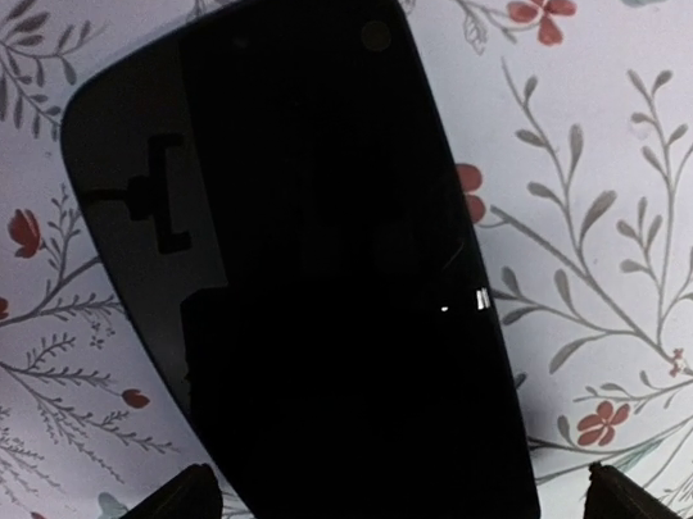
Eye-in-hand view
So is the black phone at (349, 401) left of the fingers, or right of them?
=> Left.
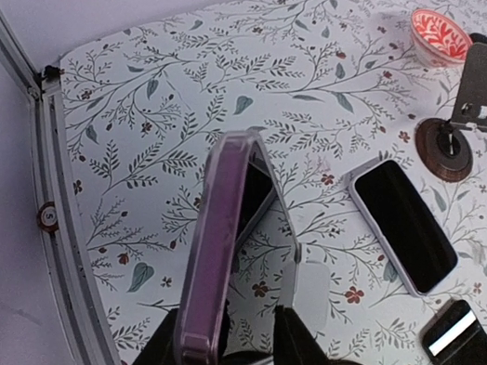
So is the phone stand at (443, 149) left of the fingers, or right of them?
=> Right.
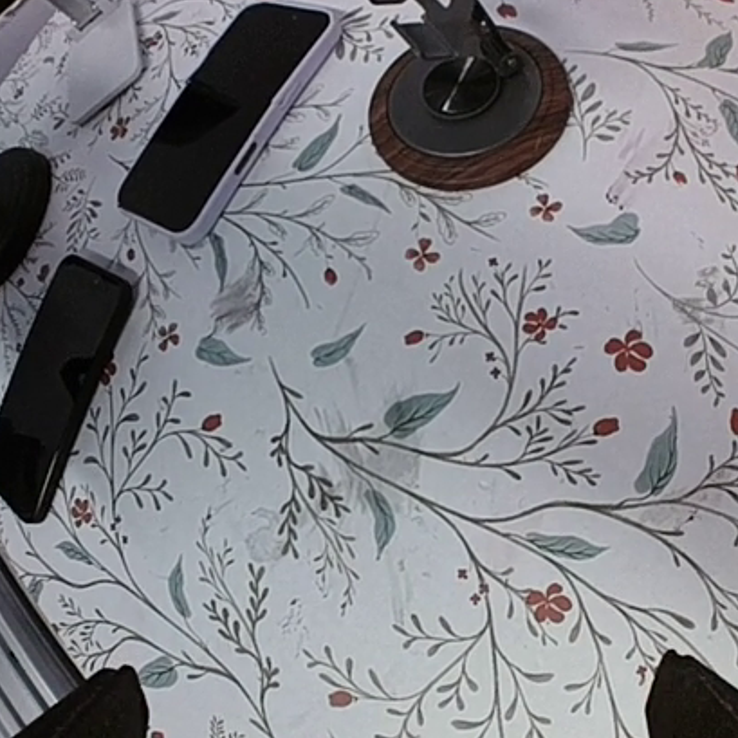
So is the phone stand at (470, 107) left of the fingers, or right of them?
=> Right.
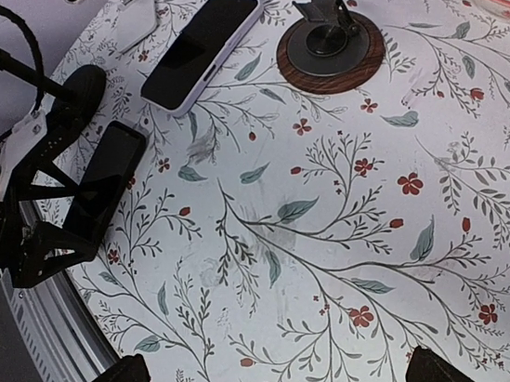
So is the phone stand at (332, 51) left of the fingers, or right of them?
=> Right.
